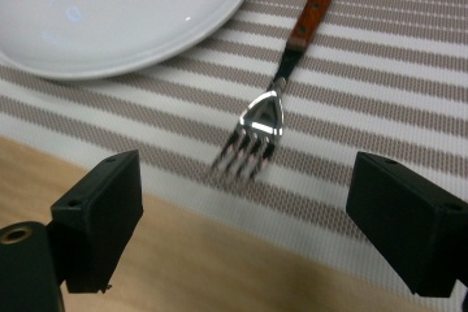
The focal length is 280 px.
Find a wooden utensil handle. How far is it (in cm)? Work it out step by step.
Location: (311, 16)
Edge pixels: (298, 18), (316, 28)
Size in pixels = sqrt((316 - 298)^2 + (28 - 18)^2) = 21 px
True size ≈ 1.4 cm
Depth = focal length * true size / size in pixels = 280 * 1.4 / 21 = 18.7 cm
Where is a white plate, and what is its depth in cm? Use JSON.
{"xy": [66, 39], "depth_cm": 20.6}
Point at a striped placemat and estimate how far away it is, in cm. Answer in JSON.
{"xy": [382, 94], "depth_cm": 15.4}
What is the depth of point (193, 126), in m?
0.16
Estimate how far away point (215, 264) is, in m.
0.12
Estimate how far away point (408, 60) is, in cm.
16.4
